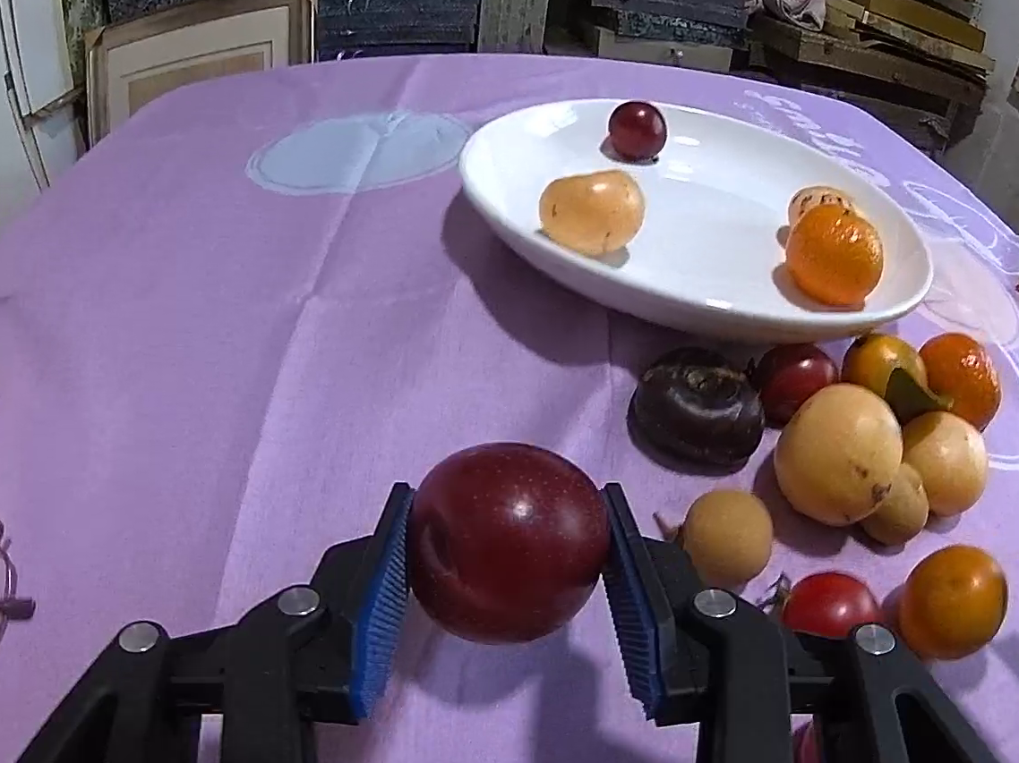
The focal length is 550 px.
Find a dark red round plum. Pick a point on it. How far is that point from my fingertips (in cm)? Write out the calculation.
Where the fingertips would meet: pixel (508, 501), depth: about 13.1 cm
Dark red round plum: pixel (508, 541), depth: about 8.8 cm
Ahead = object depth - fingertip depth = 8.8 - 13.1 = -4.3 cm
Right of the fingertips: about 0.0 cm
Down from the fingertips: about -0.4 cm
Total distance = sqrt(ahead^2 + right^2 + down^2) = sqrt((-4.3)^2 + 0.0^2 + (-0.4)^2) = 4.3 cm
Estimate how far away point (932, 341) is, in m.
0.19
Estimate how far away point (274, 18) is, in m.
0.99
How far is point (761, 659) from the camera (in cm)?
6.4
